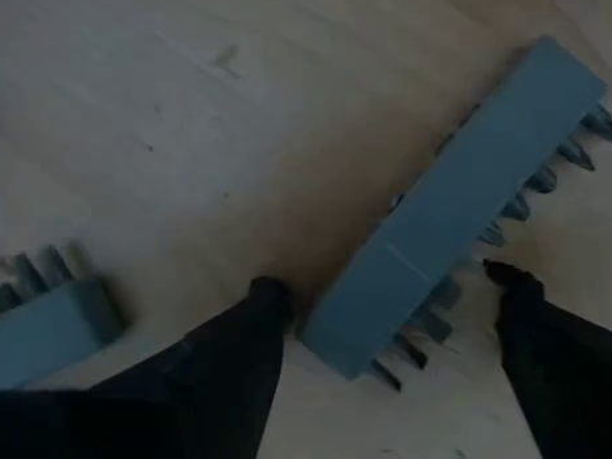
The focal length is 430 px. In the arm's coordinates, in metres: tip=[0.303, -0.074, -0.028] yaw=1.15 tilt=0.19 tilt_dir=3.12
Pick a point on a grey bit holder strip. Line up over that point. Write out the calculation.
Grey bit holder strip: pixel (539, 107)
Spot straight below the gripper: (389, 295)
Gap right in the picture ≈ 0.028 m
Gap up in the picture ≈ 0.044 m
Picture right, in the arm's axes = (cos(yaw), sin(yaw)) = (cos(1.15), sin(1.15)) = (0.408, 0.913)
Picture up, in the arm's axes = (-sin(yaw), cos(yaw)) = (-0.913, 0.408)
Move = gap right · picture right + gap up · picture up = 0.028 · (0.408, 0.913) + 0.044 · (-0.913, 0.408) = (-0.029, 0.044) m
Goal = tip + move = (0.303, -0.074) + (-0.029, 0.044) = (0.274, -0.030) m
Distance to move = √((-0.029)² + 0.044²) = 0.053 m
Lined up already (within 0.02 m)? 0.053 ≥ 0.02, so no
